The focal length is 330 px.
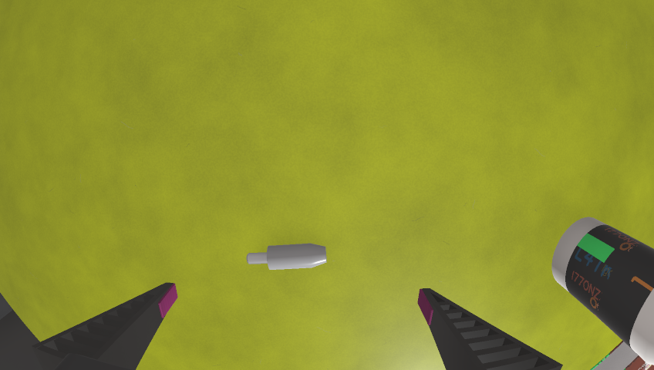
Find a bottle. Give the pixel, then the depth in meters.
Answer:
(610, 280), 0.112 meters

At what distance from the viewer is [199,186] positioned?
0.151 meters

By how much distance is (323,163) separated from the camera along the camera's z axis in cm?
14.9

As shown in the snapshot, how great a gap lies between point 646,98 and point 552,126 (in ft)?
0.314

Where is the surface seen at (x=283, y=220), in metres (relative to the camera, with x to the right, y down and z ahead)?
(-0.021, 0.017, 0.155)

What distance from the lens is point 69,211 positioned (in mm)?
155

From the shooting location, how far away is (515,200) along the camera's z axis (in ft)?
0.503

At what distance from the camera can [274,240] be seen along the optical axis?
0.517 feet

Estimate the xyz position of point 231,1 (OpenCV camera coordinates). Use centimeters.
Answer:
(-4.4, -8.5, 13.1)

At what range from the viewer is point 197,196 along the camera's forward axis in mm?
152

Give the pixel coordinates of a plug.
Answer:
[290,256]

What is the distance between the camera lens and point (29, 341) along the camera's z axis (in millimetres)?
278

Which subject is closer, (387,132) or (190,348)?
(387,132)

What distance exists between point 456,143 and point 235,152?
10.4cm

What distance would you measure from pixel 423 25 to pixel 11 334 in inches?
21.78

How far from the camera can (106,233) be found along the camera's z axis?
158 millimetres

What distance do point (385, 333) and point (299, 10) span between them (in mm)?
173
